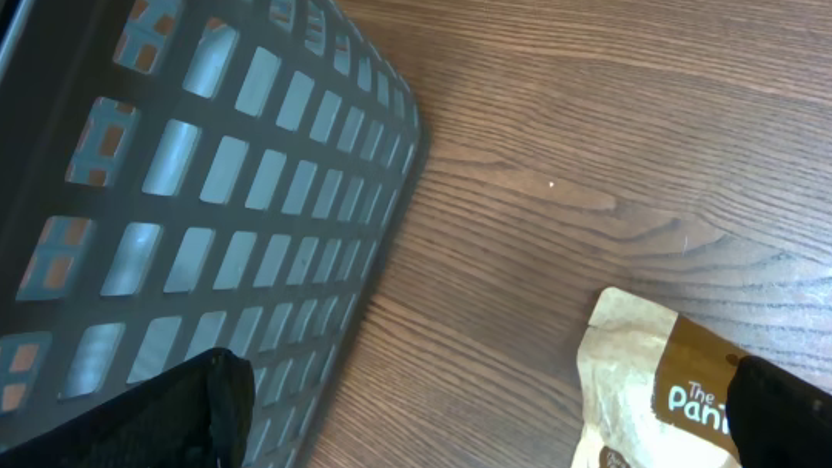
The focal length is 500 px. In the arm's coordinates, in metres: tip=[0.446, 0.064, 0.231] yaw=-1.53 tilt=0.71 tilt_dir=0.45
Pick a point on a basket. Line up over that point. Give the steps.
Basket: at (176, 202)
Spot straight below the gripper: (597, 323)
Gap right in the picture ≈ -0.122 m
Gap up in the picture ≈ 0.046 m
Picture right, in the arm's axes = (cos(yaw), sin(yaw)) = (cos(-1.53), sin(-1.53)) = (0.041, -0.999)
Picture up, in the arm's axes = (-sin(yaw), cos(yaw)) = (0.999, 0.041)
Move = gap right · picture right + gap up · picture up = -0.122 · (0.041, -0.999) + 0.046 · (0.999, 0.041) = (0.041, 0.124) m
New position = tip + move = (0.446, 0.064) + (0.041, 0.124) = (0.487, 0.188) m
Distance to move = √(0.041² + 0.124²) = 0.131 m
Lined up before the move (within 0.02 m)? 0.131 ≥ 0.02, so no
